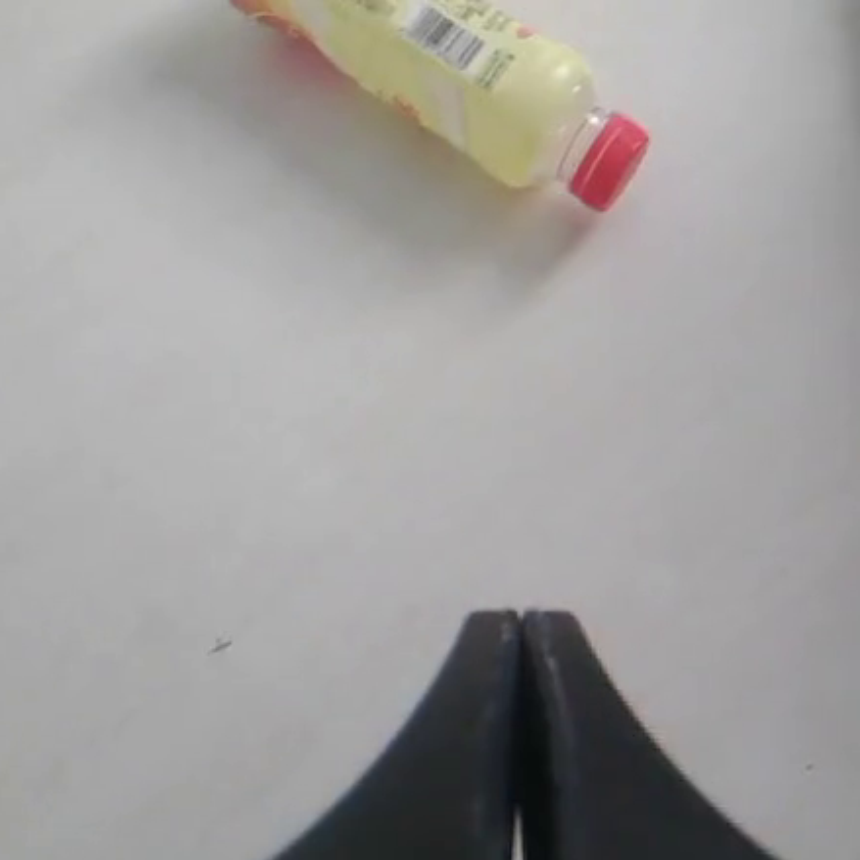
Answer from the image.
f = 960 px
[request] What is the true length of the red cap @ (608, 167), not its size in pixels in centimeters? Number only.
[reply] 3.8
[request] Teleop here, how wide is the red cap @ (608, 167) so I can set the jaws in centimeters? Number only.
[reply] 2.1
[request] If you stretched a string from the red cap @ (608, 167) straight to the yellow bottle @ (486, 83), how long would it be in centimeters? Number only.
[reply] 6.1
